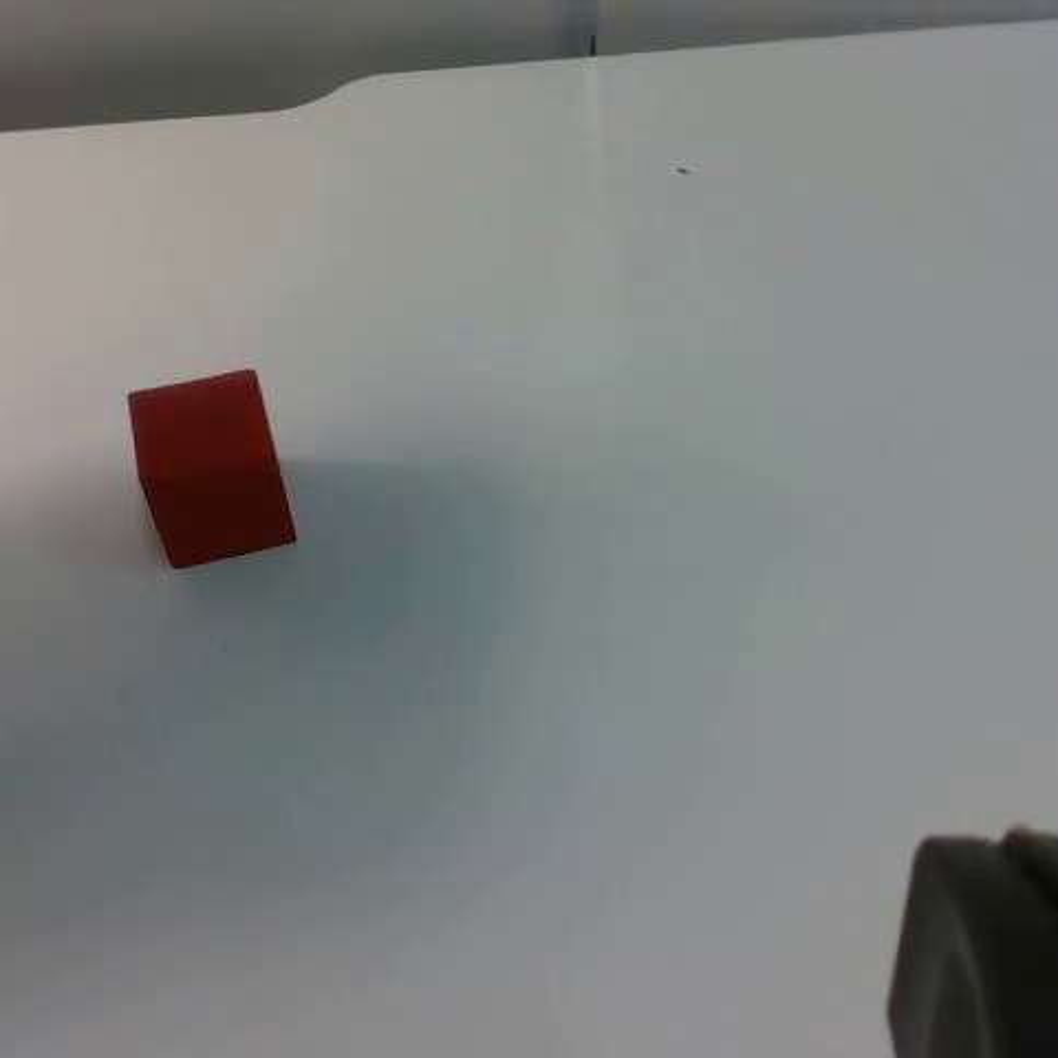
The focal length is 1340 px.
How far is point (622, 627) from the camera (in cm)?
48.0
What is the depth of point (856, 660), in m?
0.46
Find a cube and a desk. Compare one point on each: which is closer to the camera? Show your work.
Cube: at (210, 466), depth ≈ 48.0 cm
Desk: at (713, 444), depth ≈ 54.2 cm
Compare the depths: 48.0 < 54.2
Closer: cube
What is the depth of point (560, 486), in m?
0.53
